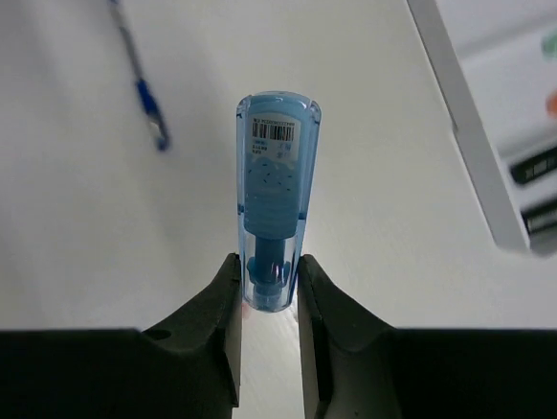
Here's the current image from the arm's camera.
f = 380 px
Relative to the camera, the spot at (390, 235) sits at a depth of 355 mm.
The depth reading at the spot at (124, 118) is 328 mm.
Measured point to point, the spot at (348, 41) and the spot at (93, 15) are 227 mm apart.
